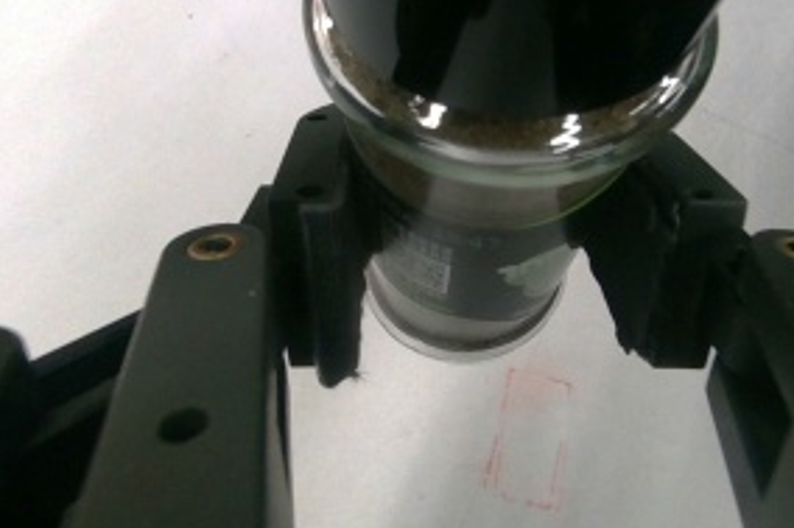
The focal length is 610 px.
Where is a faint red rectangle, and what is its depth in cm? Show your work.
Location: (529, 453)
Opposite edges: (519, 501), (549, 376)
Size in the image = √((549 − 519)² + (501 − 376)²) = 129 px
Real size ≈ 4.3 cm
Depth = focal length × real size ÷ size in the image = 610 × 4.3 ÷ 129 = 20.3 cm
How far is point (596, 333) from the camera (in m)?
0.231
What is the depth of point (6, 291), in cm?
22.1
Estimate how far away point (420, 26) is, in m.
0.061
